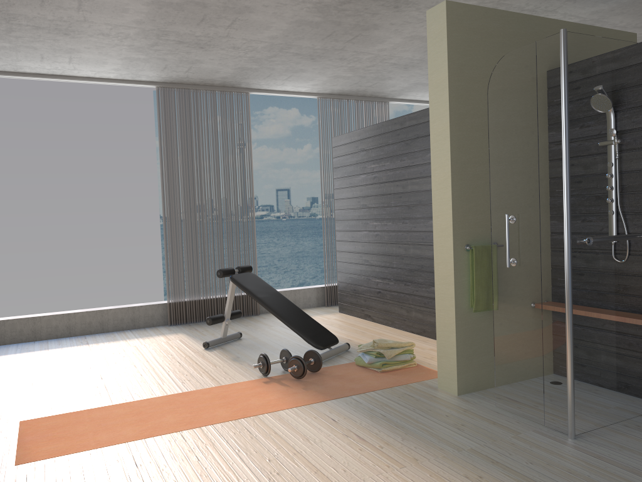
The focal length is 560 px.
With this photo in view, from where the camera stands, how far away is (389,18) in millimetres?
4494

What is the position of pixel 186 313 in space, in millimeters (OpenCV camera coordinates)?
(-1586, 854, 6558)

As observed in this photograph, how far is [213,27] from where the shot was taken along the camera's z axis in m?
4.55

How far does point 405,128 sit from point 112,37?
2.76 metres

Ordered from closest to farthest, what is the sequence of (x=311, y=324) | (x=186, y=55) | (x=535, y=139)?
1. (x=535, y=139)
2. (x=311, y=324)
3. (x=186, y=55)

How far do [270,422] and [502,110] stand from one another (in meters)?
2.24

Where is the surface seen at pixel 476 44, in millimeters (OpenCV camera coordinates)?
(1004, -1272, 3599)

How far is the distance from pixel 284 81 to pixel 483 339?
400cm

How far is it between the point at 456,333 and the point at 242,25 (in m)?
2.94

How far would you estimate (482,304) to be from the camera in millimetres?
3588

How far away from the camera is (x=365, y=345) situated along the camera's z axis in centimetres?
439

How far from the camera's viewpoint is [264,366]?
4194 millimetres

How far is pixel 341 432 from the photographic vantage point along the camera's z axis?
121 inches

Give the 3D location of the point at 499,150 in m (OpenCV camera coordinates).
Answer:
(1.02, -0.52, 3.19)

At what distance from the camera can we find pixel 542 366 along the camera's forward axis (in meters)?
2.99

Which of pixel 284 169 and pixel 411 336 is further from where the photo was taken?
pixel 284 169

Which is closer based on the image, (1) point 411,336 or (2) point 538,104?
(2) point 538,104

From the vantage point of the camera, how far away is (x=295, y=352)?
4.92 m

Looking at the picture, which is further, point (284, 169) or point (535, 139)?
point (284, 169)

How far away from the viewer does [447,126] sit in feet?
11.6

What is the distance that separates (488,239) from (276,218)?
32825mm

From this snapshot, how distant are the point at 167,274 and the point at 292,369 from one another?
114 inches

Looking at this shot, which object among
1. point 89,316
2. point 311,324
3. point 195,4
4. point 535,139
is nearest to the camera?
point 535,139
